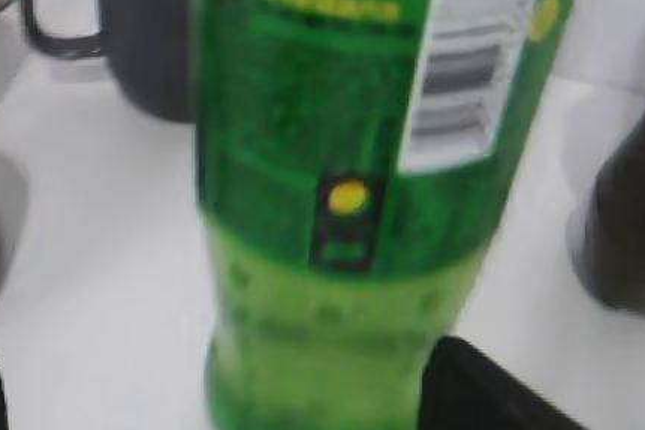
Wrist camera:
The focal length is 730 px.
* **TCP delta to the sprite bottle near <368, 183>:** 23mm to the right, then 36mm up, then 4mm forward
